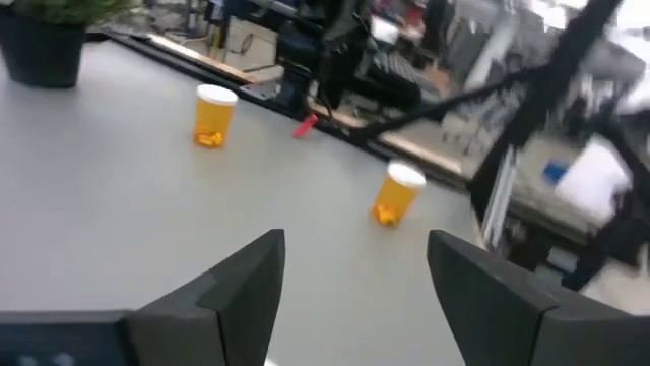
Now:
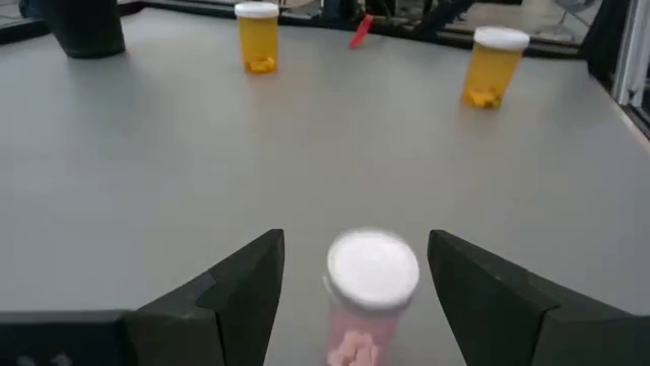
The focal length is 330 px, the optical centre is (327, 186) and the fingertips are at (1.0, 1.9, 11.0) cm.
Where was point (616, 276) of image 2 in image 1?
out of view
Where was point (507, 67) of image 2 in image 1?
[406, 200]
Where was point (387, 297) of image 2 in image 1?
out of view
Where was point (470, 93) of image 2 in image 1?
[379, 208]
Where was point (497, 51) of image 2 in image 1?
[401, 185]
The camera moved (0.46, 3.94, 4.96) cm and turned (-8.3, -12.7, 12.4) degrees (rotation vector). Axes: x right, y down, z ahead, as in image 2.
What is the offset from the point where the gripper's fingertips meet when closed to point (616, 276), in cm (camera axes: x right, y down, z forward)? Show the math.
Match in image 1: out of view, so can't triangulate
Depth ≈ 17.1 cm
Right of the camera ≈ 15.2 cm
Down from the camera ≈ 4.7 cm
Offset = (right, down, depth) - fingertips = (15.2, 4.7, 17.1) - (1.0, 1.9, 11.0) = (14.2, 2.8, 6.1) cm
Between the fingers? no
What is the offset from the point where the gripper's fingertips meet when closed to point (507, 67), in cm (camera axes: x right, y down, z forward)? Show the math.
Match in image 1: (406, 200)
Lens distortion: small
Without the rotation = (406, 200) rotated by (8.3, 12.7, -12.4) degrees = (486, 124)
Shift in y = 124 - 67 = 57 px
Pixels from centre = 124 - 186 = -62 px
Depth = (focal length * move down - pixels from centre * move ahead) / shift = (330 * 3.94 - (-62) * 4.96) / 57 = (1300.2 - (-307.52)) / 57 = 1607.72 / 57 = 28.2 cm
Right of the camera = (x - centre x) * depth / focal length = (507 - 327) * 28.2 / 330 = 15.4 cm
Down from the camera = (y - centre y) * depth / focal length = (67 - 186) * 28.2 / 330 = -10.2 cm
Offset = (right, down, depth) - fingertips = (15.4, -10.2, 28.2) - (1.0, 1.9, 11.0) = (14.4, -12.1, 17.2) cm
Between the fingers? no
